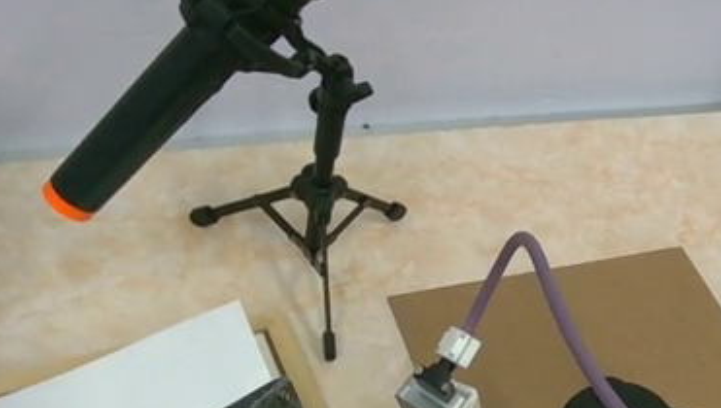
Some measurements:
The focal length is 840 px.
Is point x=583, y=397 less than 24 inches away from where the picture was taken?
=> Yes.
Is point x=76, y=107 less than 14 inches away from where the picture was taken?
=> No.
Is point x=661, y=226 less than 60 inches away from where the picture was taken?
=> Yes.
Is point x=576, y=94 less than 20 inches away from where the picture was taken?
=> No.
